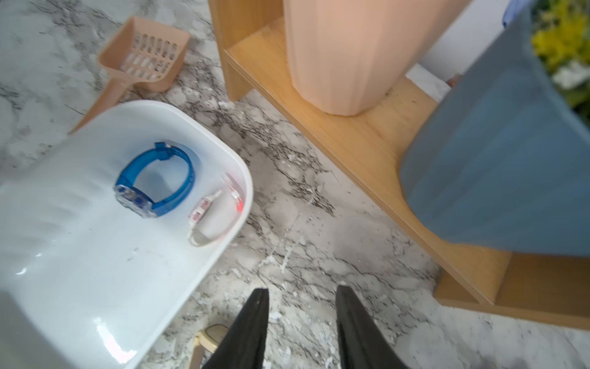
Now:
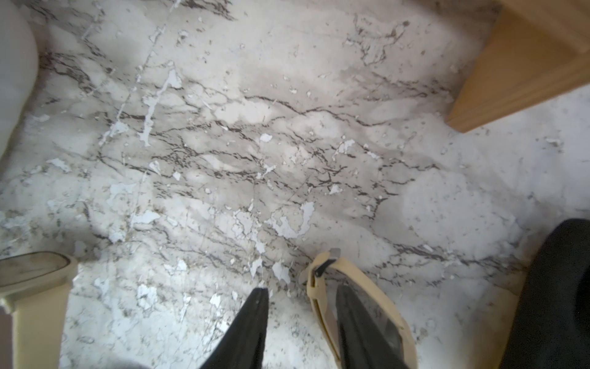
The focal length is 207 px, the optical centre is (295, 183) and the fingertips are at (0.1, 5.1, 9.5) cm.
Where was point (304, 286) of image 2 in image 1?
out of view
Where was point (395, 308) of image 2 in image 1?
out of view
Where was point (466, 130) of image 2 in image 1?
[443, 305]
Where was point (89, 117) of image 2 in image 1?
[257, 250]
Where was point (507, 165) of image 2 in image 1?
[464, 329]
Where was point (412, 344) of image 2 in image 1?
out of view
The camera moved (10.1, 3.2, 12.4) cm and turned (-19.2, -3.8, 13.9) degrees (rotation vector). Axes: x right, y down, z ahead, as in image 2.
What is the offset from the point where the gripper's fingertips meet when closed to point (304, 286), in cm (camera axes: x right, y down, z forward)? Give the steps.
Match in image 1: out of view, so can't triangulate
Depth ≈ 12.0 cm
Right of the camera ≈ 0.5 cm
Down from the camera ≈ 5.6 cm
From the fingertips = (right, down, depth) - fingertips = (0.5, 5.6, 12.0) - (0.1, 5.1, 9.5) = (0.4, 0.5, 2.5) cm
Would the fingertips close on that exact spot? no
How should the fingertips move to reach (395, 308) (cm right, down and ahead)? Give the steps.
Match in image 1: out of view, so can't triangulate
Depth ≈ 11.2 cm
Right of the camera ≈ 5.4 cm
Down from the camera ≈ 6.3 cm
From the fingertips = (right, down, depth) - fingertips = (5.4, 6.3, 11.2) - (0.1, 5.1, 9.5) = (5.3, 1.2, 1.7) cm
Would the fingertips close on that exact spot? no
